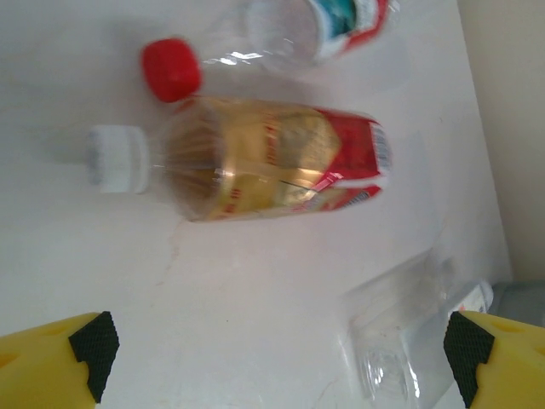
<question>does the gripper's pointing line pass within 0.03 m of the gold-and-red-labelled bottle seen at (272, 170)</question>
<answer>Yes.</answer>
